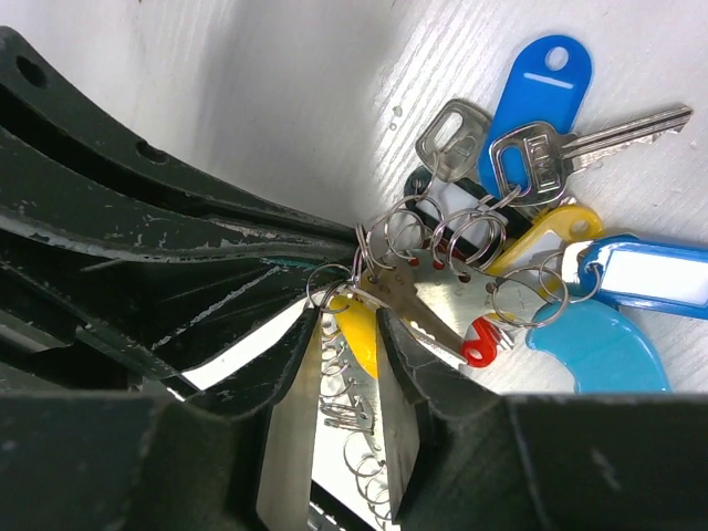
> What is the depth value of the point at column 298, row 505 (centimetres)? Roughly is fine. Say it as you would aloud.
Nine centimetres
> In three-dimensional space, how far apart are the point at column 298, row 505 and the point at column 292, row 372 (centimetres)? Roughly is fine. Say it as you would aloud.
Three centimetres
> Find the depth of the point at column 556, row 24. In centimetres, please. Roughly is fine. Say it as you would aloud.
Twelve centimetres
